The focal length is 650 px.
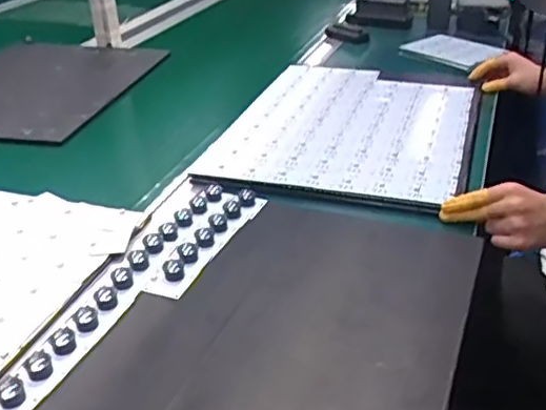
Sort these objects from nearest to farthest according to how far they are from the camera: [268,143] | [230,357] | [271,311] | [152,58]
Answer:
[230,357]
[271,311]
[268,143]
[152,58]

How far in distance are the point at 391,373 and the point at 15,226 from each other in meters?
0.496

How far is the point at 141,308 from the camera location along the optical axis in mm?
650

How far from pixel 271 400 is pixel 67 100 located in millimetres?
798

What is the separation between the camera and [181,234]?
74.8cm

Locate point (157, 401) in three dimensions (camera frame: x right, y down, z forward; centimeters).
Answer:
(-9.5, 16.1, 53.1)

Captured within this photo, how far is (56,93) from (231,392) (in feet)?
2.636

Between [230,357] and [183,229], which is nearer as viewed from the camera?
[230,357]

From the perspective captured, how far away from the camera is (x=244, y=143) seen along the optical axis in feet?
3.080

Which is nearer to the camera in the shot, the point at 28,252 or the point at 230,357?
the point at 230,357

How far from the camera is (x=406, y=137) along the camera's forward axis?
0.967m

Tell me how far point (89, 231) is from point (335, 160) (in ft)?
1.094

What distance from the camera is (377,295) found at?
2.131ft

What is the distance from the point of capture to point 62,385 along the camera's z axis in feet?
1.831

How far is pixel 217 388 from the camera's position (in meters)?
0.543

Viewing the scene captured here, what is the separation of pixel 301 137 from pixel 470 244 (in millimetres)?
323

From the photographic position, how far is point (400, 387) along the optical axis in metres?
0.533

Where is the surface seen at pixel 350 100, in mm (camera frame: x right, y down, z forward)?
(130, -175, 1080)

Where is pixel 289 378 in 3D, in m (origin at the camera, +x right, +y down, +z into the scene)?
(0.014, 0.147, 0.544)

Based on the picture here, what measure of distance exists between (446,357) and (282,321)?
0.158m

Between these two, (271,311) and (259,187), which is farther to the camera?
(259,187)

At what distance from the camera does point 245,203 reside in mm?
800

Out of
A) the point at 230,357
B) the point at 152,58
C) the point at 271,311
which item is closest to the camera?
the point at 230,357
